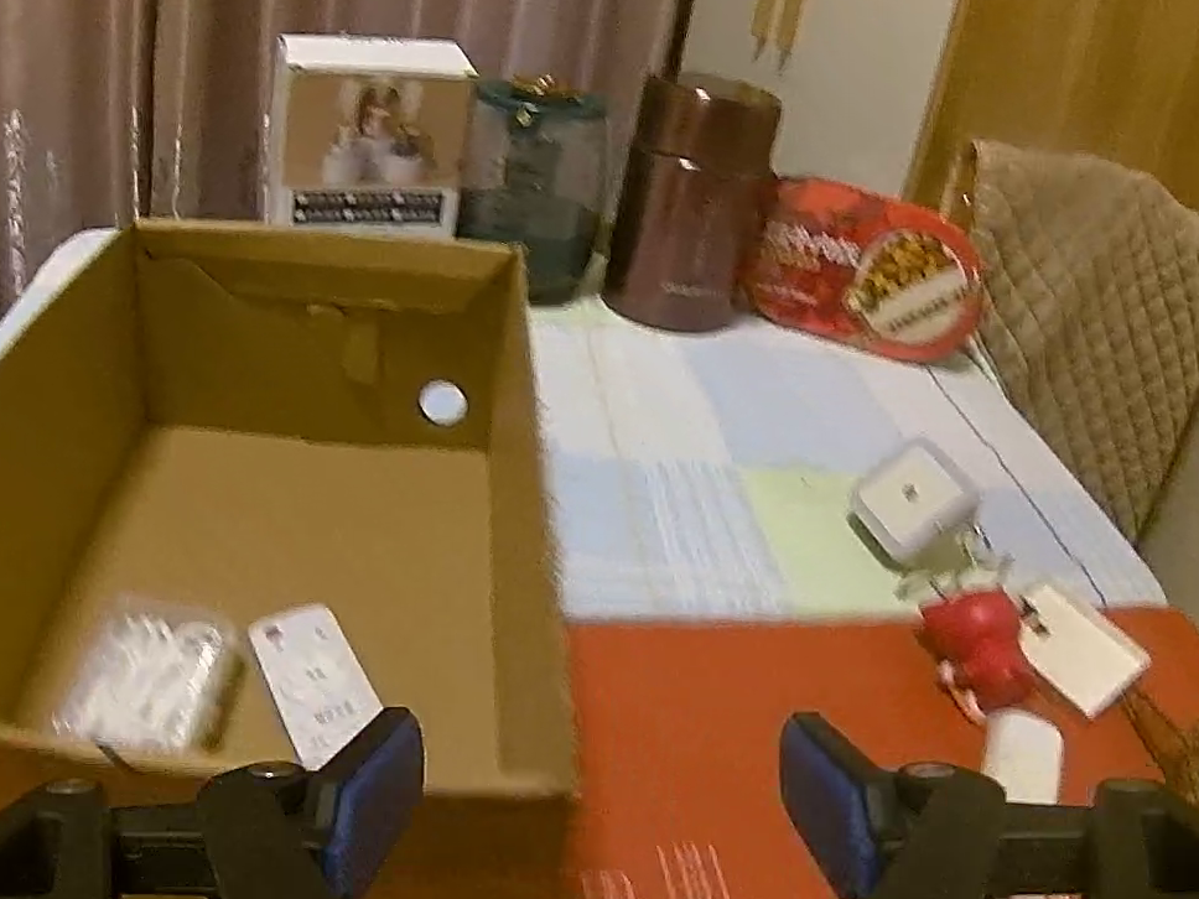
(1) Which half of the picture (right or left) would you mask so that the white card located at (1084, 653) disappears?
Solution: right
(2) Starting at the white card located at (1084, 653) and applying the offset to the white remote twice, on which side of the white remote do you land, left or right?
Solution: left
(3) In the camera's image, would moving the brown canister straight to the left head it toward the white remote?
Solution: yes
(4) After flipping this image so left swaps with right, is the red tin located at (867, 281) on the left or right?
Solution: left
